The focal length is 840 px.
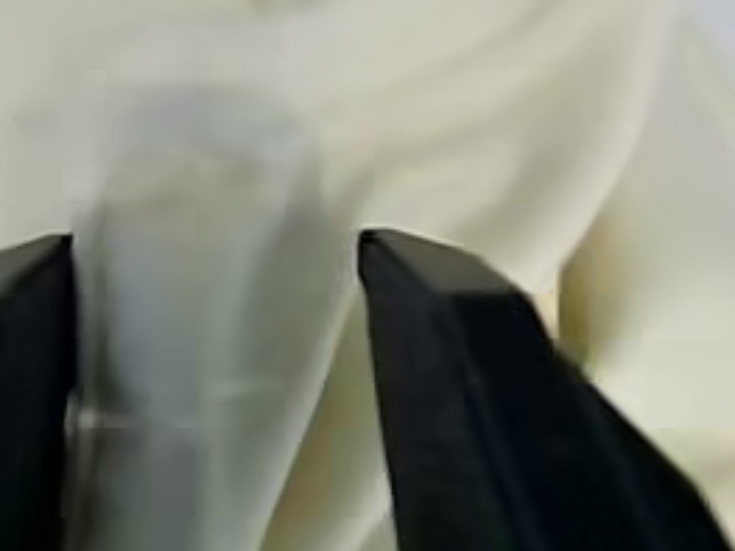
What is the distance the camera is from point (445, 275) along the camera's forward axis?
77 mm

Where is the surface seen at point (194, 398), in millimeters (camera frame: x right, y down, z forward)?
(-19, 13, 91)

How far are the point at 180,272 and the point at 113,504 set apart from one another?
2.7cm

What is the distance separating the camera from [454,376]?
0.068 meters

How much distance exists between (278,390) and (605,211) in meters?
0.061

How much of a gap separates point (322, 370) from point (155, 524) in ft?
0.077

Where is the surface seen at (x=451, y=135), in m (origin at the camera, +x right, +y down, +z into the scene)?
(0.012, -0.020, 0.123)

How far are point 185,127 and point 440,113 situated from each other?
0.122 ft

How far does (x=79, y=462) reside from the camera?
8.7 cm

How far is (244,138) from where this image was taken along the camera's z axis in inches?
4.55

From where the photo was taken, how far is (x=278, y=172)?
0.112m

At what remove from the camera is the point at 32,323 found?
0.237 ft

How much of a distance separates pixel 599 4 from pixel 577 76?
16mm

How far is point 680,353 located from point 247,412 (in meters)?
0.061

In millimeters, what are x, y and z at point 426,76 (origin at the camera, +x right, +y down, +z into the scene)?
(9, -30, 126)

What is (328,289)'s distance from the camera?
3.89 inches

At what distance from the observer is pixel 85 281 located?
0.315ft

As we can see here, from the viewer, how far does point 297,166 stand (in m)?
0.113
